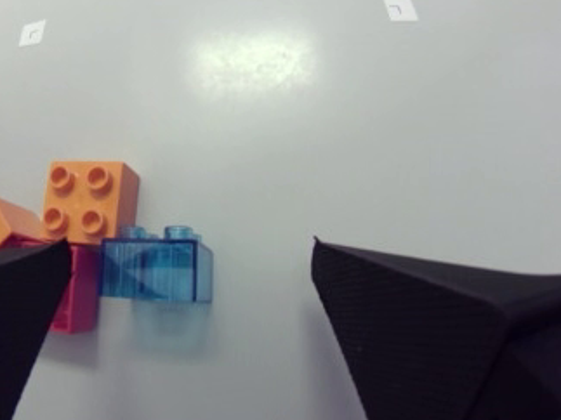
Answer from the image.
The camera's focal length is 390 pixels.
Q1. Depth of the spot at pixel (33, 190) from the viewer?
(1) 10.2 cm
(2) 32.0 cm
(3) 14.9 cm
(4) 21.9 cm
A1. 3

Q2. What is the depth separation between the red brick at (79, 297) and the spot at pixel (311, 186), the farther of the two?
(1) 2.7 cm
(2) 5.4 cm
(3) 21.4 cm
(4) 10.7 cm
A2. 1

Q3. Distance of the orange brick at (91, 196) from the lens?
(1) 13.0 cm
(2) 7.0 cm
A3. 1

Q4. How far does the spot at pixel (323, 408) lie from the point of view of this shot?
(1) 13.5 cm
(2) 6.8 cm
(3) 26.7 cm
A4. 1

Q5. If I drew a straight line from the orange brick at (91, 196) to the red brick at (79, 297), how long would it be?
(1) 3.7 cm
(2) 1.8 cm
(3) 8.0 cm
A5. 1

